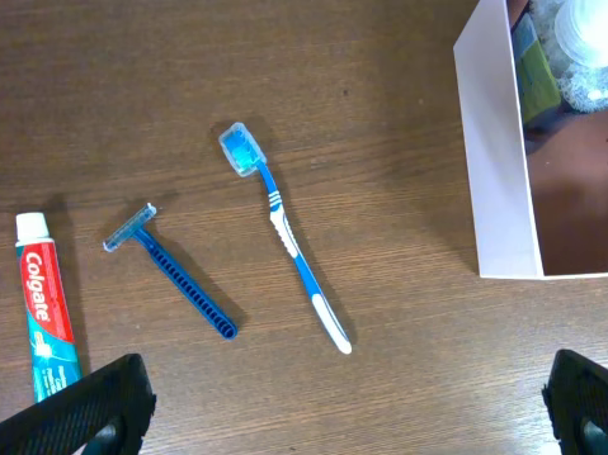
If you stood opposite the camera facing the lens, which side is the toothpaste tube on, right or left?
right
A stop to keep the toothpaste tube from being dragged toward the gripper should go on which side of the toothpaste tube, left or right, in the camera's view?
right
